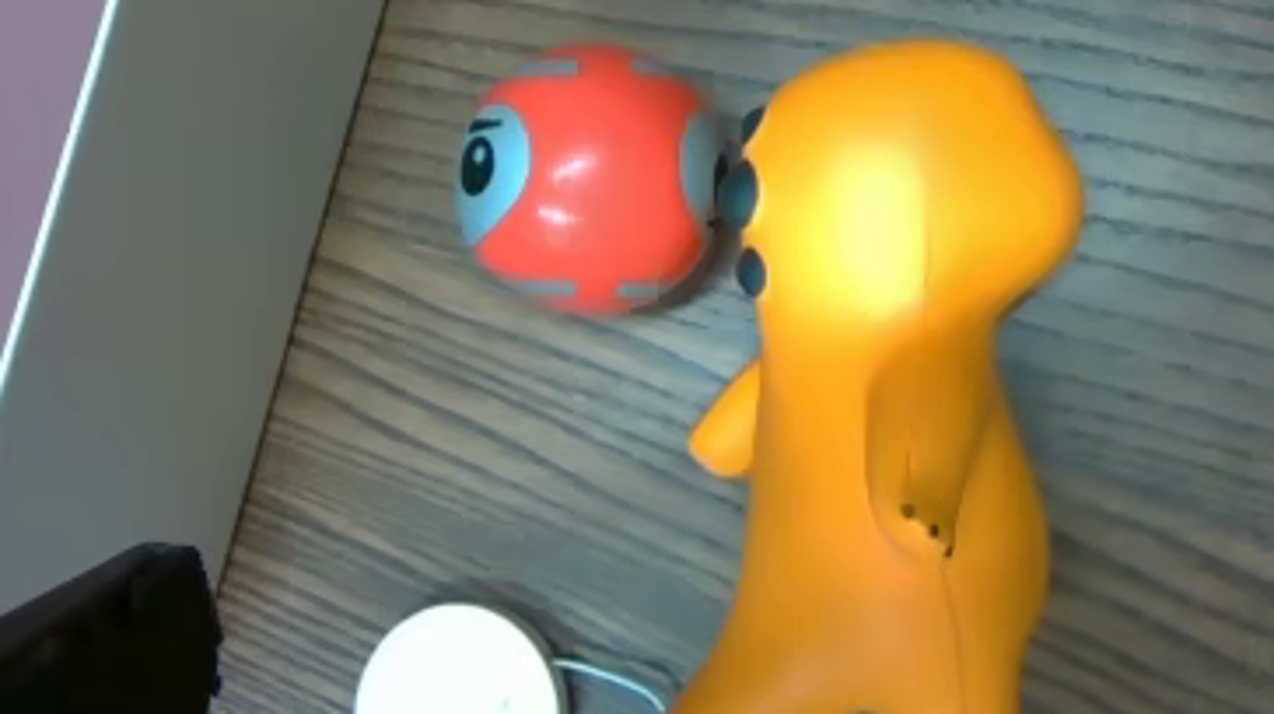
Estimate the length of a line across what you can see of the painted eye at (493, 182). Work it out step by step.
Real size ≈ 2.4 cm
Edge pixels: (493, 110), (493, 229)
Size in pixels = 229 - 110 = 119 px
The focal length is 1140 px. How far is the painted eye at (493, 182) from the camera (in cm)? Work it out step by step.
Depth = focal length × real size / size in pixels = 1140 × 2.4 / 119 = 23.0 cm
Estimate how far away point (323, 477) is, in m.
0.285
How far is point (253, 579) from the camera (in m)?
0.285
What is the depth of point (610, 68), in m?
0.233
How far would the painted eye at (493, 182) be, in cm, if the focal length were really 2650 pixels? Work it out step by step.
Depth = focal length × real size / size in pixels = 2650 × 2.4 / 119 = 53.4 cm
